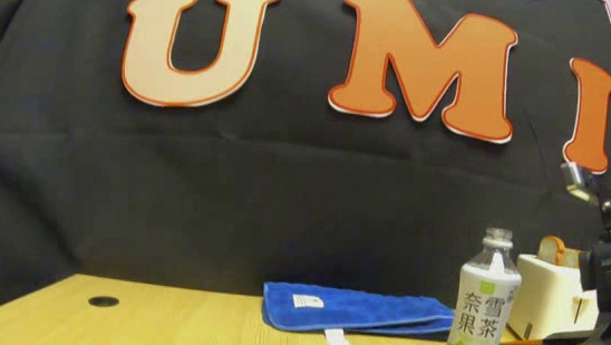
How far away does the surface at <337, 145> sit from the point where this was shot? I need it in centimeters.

64.1 centimeters

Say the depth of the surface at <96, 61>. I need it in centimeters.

61.9 centimeters

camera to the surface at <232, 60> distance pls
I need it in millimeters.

638 millimeters

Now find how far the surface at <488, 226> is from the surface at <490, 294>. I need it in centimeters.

39.2 centimeters

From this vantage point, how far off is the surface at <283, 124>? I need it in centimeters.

64.5 centimeters

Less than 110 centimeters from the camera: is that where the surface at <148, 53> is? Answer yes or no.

yes

